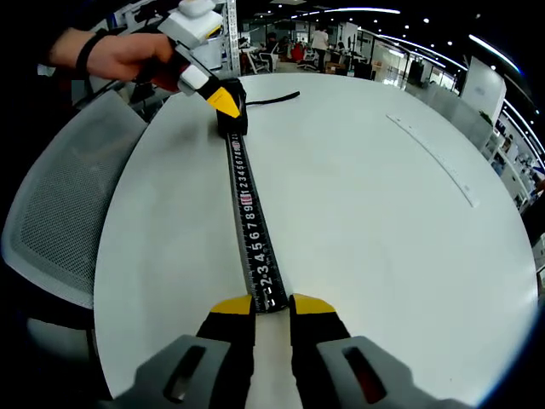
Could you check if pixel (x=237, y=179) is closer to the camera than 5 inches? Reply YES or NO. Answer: NO
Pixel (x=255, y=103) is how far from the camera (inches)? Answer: 13.2 inches
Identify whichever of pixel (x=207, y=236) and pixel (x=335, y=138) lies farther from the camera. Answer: pixel (x=335, y=138)
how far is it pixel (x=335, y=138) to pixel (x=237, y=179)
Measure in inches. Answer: 6.8 inches
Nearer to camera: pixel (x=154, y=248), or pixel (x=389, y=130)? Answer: pixel (x=154, y=248)
